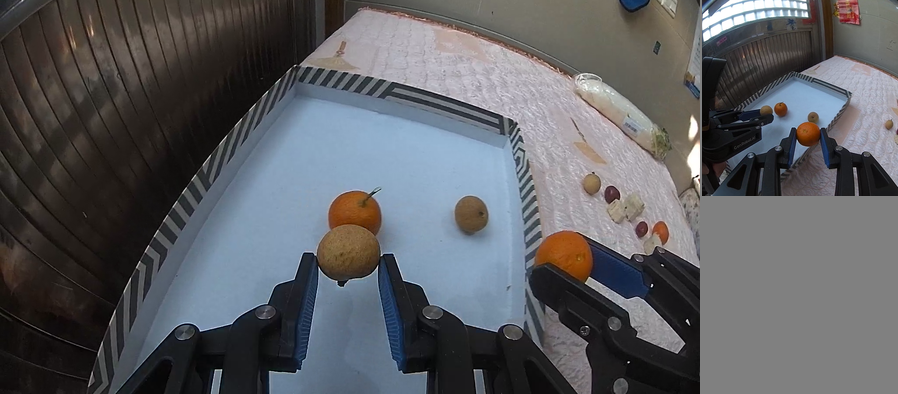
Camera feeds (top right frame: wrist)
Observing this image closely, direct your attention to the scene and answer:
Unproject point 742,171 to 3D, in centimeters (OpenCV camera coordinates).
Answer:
(-4.7, 5.4, 4.4)

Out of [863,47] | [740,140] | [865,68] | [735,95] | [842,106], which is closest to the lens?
[740,140]

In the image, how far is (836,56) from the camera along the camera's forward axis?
1.864 ft

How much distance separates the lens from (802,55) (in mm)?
562

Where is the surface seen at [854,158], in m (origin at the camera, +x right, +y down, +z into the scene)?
(0.046, 0.051, 0.056)

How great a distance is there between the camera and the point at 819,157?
0.14 m

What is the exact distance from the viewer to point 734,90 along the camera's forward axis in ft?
1.12

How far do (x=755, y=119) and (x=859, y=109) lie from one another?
0.795 ft

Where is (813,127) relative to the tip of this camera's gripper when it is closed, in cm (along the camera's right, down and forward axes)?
(0.7, -1.3, -1.7)

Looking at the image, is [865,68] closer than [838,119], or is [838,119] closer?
[838,119]

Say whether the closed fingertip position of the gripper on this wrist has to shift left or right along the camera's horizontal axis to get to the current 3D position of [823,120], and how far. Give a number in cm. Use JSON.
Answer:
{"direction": "right", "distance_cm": 4.4}

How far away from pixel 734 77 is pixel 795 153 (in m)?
0.38

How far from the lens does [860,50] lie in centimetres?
52.9

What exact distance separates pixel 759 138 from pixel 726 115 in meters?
0.08

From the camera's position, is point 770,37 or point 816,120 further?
point 770,37

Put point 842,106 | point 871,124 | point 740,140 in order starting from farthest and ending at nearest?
point 842,106 → point 871,124 → point 740,140

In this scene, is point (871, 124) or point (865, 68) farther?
point (865, 68)

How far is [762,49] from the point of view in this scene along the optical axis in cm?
36.8

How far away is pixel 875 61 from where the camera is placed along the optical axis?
0.48 meters

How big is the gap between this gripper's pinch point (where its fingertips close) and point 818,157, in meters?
0.06

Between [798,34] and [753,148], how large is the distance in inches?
23.00

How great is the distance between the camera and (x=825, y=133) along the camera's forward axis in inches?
3.95

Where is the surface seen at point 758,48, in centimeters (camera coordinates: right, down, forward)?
(-19.0, -23.1, 35.0)

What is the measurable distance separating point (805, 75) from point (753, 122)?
0.734ft

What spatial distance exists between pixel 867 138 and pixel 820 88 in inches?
7.56

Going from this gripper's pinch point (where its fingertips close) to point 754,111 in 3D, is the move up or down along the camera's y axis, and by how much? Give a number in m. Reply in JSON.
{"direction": "up", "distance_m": 0.025}

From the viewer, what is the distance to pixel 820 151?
0.15 m
